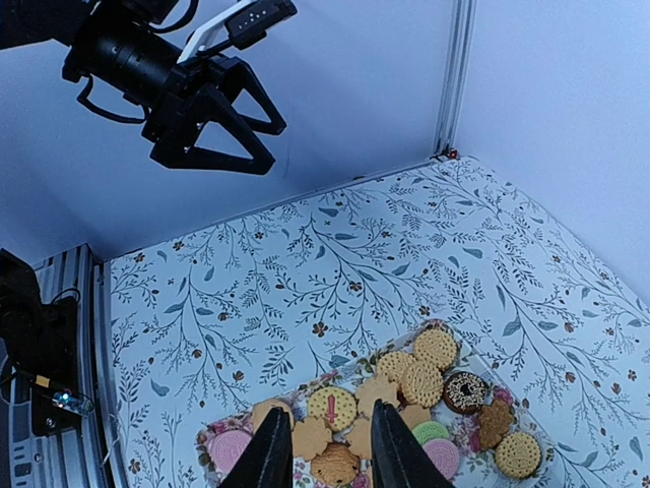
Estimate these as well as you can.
If a vertical line through the gripper splits the frame and I delete the piece lacking the pink cookie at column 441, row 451, is it the right or left piece that gets deleted?
Answer: left
To approach the pink cookie, should a gripper at the image's centre head left or right in the picture?
Answer: right
